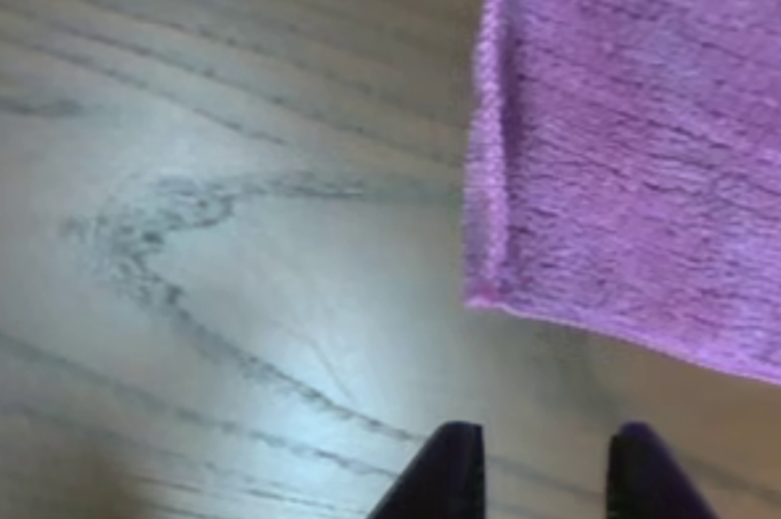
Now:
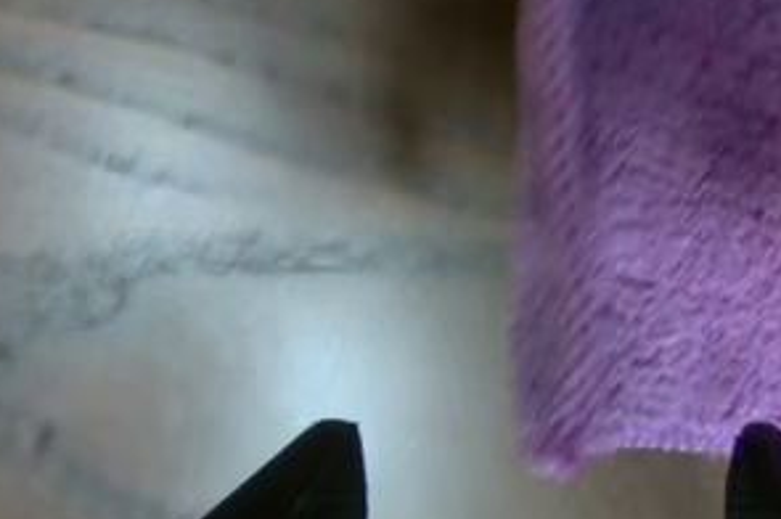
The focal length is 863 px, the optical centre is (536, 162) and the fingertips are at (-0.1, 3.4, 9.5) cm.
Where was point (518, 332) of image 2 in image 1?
[466, 230]
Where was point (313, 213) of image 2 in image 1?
[349, 161]
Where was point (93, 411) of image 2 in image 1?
[203, 279]
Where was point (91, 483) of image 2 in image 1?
[197, 326]
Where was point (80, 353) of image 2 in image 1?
[200, 241]
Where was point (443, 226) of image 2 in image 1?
[426, 172]
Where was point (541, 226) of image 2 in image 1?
[480, 166]
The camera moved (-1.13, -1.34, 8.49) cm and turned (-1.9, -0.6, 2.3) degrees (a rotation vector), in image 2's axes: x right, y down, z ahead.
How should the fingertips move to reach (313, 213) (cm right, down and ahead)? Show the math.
Same point in image 1: (349, 161)
Lens distortion: small
Without the rotation = (349, 161) rotated by (1.9, 0.6, -2.3) degrees = (358, 140)
Shift in y = 140 - 213 = -73 px
Pixels from centre = 140 - 162 = -22 px
Depth = (focal length × move down - pixels from centre × move ahead) / shift = (863 × (-1.34) - (-22) × 8.49) / (-73) = (-1156.42 - (-186.78)) / (-73) = -969.64 / (-73) = 13.3 cm
Right of the camera = (x - centre x) × depth / focal length = (313 - 536) × 13.3 / 863 = -3.4 cm
Down from the camera = (y - centre y) × depth / focal length = (213 - 162) × 13.3 / 863 = 0.8 cm
Offset = (right, down, depth) - fingertips = (-3.4, 0.8, 13.3) - (-0.1, 3.4, 9.5) = (-3.3, -2.6, 3.8) cm
Between the fingers? no
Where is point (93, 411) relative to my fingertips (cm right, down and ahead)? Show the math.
Same point in image 1: (203, 279)
Lens distortion: small
Without the rotation = (203, 279) rotated by (1.9, 0.6, -2.3) degrees = (219, 263)
Shift in y = 263 - 411 = -148 px
Pixels from centre = 263 - 162 = 101 px
Depth = (focal length × move down - pixels from centre × move ahead) / shift = (863 × (-1.34) - 101 × 8.49) / (-148) = (-1156.42 - 857.49) / (-148) = -2013.91 / (-148) = 13.6 cm
Right of the camera = (x - centre x) × depth / focal length = (93 - 536) × 13.6 / 863 = -7.0 cm
Down from the camera = (y - centre y) × depth / focal length = (411 - 162) × 13.6 / 863 = 3.9 cm
Offset = (right, down, depth) - fingertips = (-7.0, 3.9, 13.6) - (-0.1, 3.4, 9.5) = (-6.9, 0.5, 4.1) cm
Between the fingers? no
